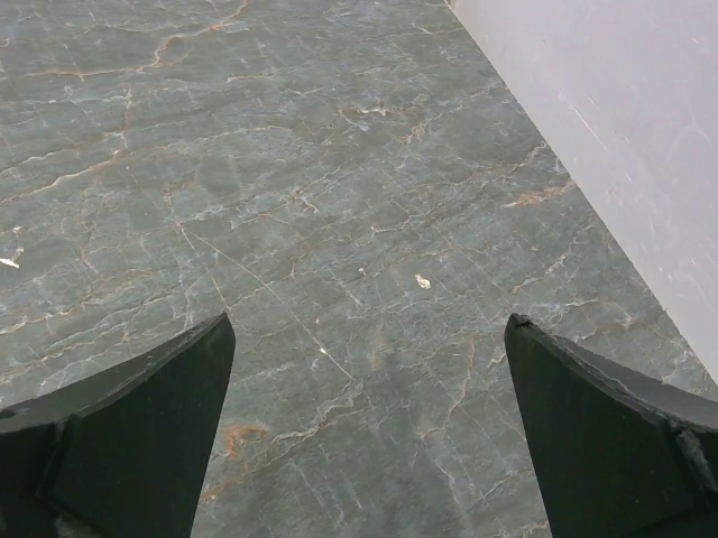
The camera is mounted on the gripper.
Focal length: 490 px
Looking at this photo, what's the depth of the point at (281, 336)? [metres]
about 0.234 metres

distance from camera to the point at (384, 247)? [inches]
about 11.0 inches

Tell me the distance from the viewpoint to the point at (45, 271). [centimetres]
about 23.2 centimetres

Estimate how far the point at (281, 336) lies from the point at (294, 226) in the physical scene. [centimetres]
about 7.0 centimetres

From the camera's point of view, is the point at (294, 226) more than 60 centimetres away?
no

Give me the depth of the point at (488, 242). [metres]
about 0.297 metres

